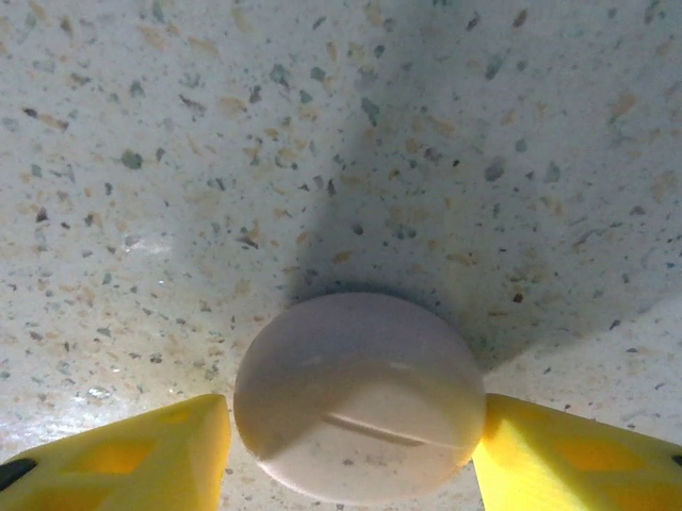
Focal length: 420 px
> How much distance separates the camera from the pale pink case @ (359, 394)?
2.9 in.
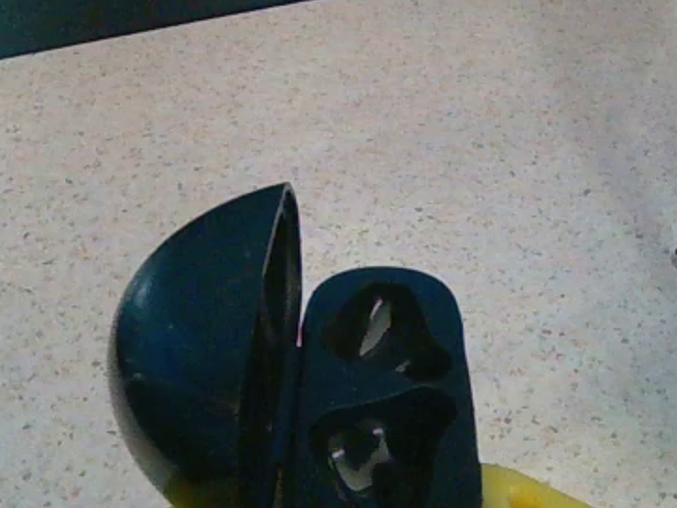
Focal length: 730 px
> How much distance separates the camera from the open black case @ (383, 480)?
3.1 in.
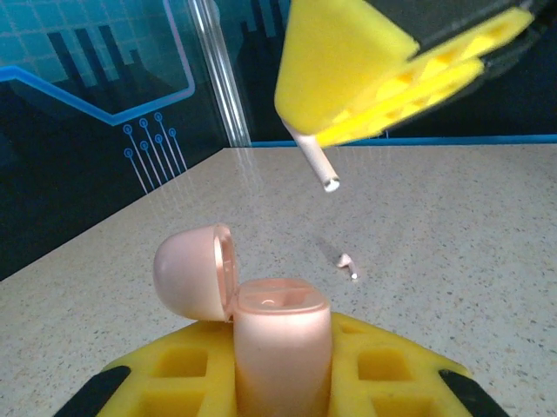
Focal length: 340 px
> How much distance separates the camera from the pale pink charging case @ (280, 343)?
2.4 in.
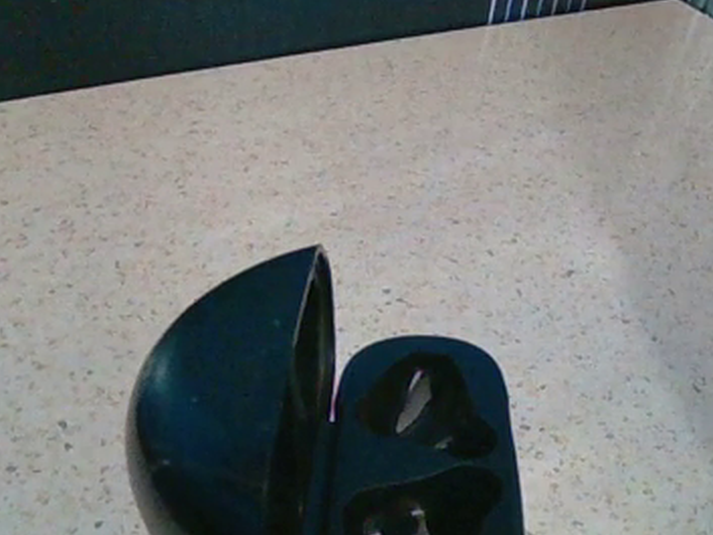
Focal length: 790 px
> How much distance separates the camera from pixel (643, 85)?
24.9 in.
